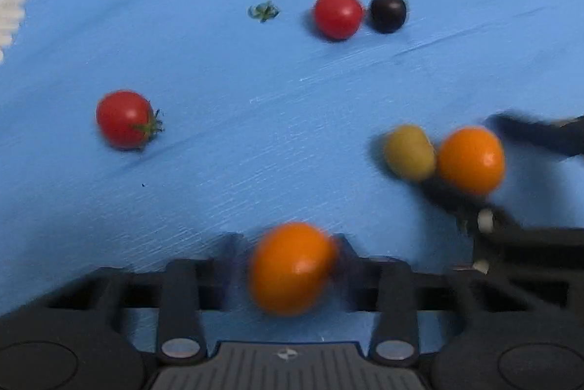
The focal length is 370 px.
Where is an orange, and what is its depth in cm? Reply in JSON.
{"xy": [293, 260], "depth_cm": 12.8}
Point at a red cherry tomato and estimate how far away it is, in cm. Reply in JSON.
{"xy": [337, 10], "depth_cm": 20.6}
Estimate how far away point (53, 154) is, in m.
0.177
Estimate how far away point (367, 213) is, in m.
0.171
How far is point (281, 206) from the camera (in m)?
0.171
